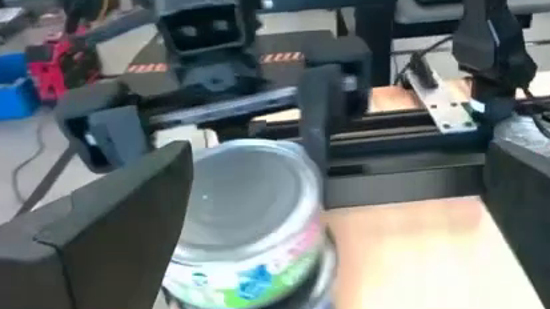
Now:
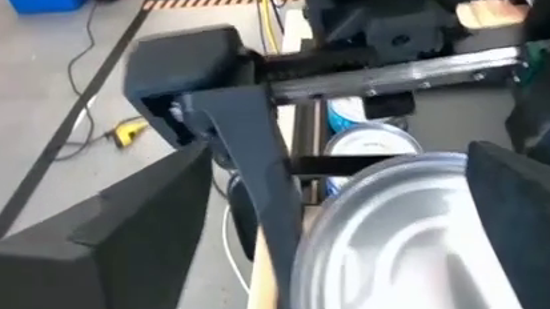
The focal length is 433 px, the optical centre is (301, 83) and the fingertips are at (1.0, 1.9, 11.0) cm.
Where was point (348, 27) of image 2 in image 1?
[191, 78]
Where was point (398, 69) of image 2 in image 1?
[225, 103]
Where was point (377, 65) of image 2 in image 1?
[213, 101]
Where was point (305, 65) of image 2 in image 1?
[170, 103]
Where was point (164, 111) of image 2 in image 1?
[81, 135]
